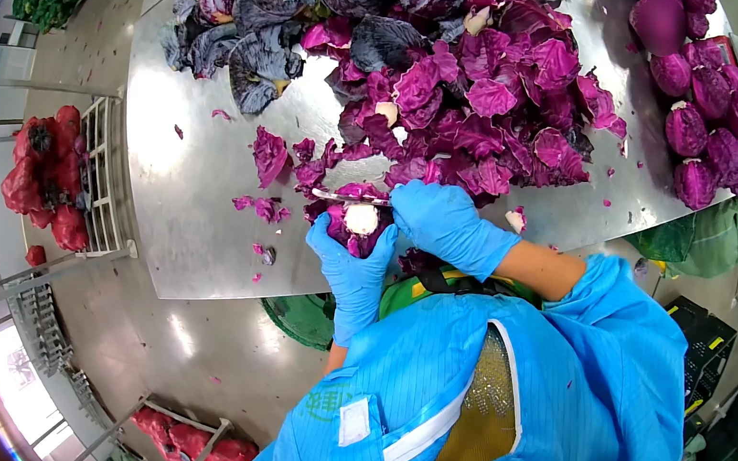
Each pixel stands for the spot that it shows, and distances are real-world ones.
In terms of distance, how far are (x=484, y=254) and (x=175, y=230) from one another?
566 millimetres

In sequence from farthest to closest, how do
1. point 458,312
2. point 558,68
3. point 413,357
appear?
point 558,68, point 458,312, point 413,357

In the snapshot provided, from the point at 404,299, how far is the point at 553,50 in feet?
1.396

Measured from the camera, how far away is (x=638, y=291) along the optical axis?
19.5 centimetres

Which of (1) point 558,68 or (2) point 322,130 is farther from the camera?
(2) point 322,130

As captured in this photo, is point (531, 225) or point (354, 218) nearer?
point (354, 218)

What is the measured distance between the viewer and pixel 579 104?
12.15 inches

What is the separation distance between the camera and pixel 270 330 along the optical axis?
148.7 cm

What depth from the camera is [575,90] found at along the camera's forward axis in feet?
1.004

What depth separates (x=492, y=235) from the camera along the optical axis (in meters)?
0.301

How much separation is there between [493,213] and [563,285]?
0.164m

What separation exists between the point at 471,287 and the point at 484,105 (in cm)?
23.7

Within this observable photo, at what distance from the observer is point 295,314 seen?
4.617ft

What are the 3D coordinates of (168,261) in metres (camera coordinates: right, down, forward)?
(-0.445, 0.076, 0.537)

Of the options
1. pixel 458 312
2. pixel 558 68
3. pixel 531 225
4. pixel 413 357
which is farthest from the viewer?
pixel 531 225

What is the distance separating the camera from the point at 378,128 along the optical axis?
0.398m

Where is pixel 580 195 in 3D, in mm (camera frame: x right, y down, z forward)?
(335, -51, 377)

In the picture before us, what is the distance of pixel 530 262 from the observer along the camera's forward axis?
283 mm

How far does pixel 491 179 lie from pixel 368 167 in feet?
0.590

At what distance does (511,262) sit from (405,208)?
13.2cm

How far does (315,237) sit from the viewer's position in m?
0.363

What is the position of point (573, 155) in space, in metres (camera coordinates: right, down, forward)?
(0.298, -0.106, 0.344)
